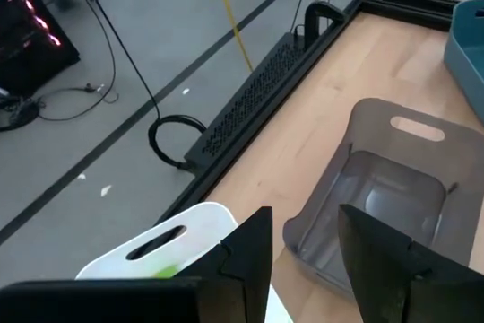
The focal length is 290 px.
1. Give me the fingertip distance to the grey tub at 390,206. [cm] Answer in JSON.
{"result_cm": 26}
